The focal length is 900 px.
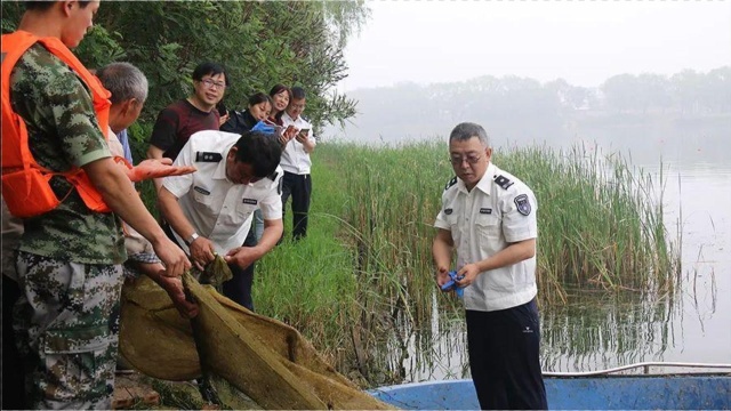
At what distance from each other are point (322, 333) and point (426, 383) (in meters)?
1.16

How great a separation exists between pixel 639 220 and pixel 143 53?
15.1 feet

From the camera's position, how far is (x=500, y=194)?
133 inches

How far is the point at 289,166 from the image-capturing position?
7.07 metres

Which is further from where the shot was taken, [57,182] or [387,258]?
[387,258]

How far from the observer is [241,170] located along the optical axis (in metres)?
3.46

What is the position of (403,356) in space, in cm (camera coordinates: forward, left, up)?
(600, -26, -101)

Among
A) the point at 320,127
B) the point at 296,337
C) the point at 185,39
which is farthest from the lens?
the point at 320,127

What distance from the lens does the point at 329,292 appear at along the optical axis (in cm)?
550

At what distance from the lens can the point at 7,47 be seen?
7.11ft

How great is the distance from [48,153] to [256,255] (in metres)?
1.48

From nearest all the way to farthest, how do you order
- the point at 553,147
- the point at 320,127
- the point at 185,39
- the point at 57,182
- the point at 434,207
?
the point at 57,182, the point at 185,39, the point at 434,207, the point at 553,147, the point at 320,127

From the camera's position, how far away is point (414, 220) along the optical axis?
7.44 meters

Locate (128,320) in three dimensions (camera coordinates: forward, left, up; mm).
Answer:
(3146, 832, -403)

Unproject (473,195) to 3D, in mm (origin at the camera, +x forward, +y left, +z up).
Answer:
(3475, -418, 38)

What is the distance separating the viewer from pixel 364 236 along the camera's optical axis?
25.2 feet

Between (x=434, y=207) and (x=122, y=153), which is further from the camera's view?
(x=434, y=207)

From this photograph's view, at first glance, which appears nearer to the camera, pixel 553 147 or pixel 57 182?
pixel 57 182

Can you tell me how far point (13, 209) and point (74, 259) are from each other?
0.65 feet

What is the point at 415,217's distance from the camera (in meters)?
7.63

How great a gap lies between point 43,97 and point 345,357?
11.5 ft

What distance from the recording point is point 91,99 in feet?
7.57

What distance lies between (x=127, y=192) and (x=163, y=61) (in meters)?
3.57
